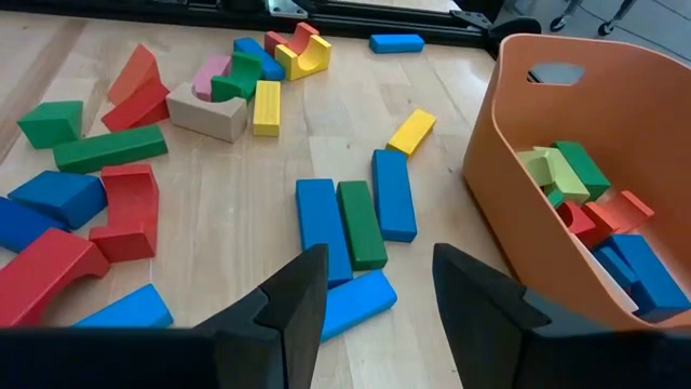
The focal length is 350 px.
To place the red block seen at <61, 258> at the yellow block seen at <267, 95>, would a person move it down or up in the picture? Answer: Up.
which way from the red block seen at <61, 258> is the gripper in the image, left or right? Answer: Right.
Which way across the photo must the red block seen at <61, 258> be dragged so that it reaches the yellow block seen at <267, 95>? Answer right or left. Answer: Right.
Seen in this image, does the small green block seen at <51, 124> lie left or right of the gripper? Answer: Left.
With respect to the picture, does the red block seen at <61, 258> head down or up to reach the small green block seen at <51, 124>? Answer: Up.
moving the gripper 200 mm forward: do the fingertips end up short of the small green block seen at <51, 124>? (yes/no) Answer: No.
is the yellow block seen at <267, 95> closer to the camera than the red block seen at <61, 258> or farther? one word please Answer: Farther.
